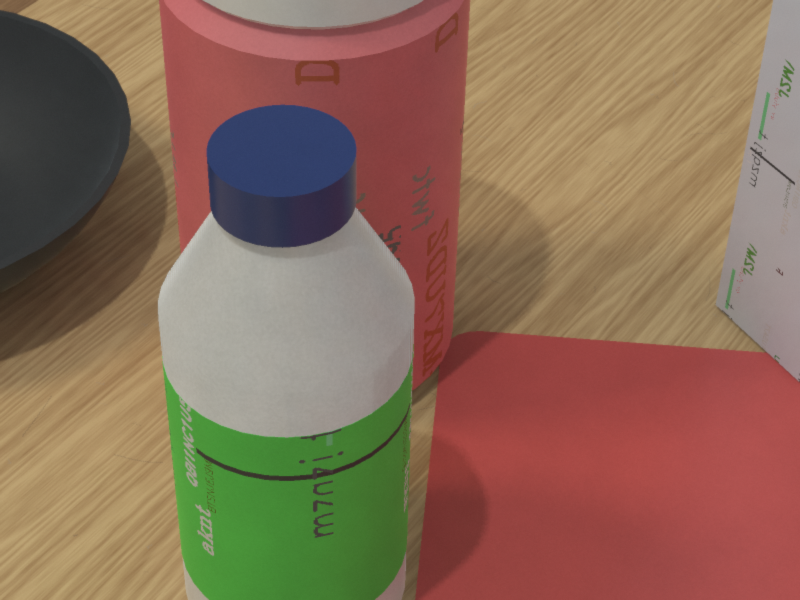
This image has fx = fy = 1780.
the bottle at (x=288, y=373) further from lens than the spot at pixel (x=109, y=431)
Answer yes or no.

No.

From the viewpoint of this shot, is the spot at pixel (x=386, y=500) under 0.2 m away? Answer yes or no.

No.

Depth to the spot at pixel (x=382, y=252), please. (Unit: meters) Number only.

0.375

